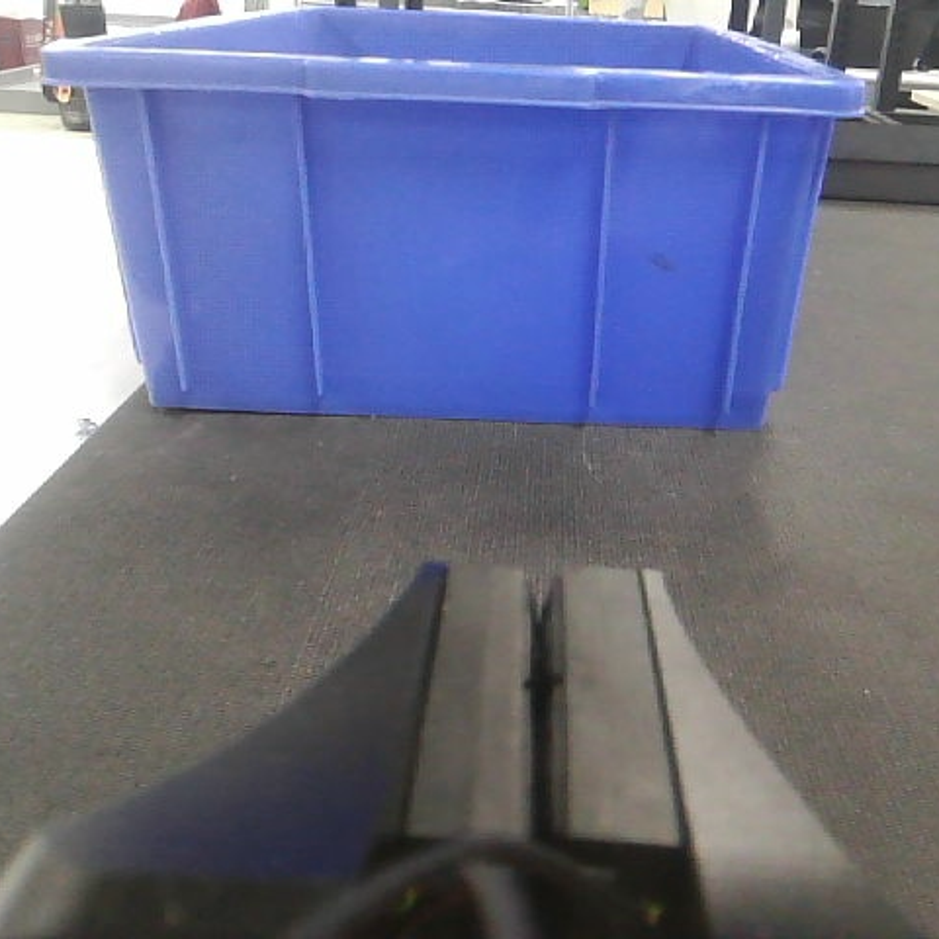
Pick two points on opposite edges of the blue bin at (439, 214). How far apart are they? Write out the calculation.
Real size ≈ 32.0 cm
Opposite edges: (111, 202), (810, 228)
Size in the image = √((810 − 111)² + (228 − 202)²) = 699 px
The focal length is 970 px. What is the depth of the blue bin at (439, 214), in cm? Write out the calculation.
Distance from the camera = focal length × real size / size in the image = 970 × 32.0 / 699 = 44.4 cm
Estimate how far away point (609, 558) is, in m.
0.383
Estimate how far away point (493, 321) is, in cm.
46.5
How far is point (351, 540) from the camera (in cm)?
38.6
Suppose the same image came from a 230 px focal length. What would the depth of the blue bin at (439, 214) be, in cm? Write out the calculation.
Distance from the camera = focal length × real size / size in the image = 230 × 32.0 / 699 = 10.5 cm
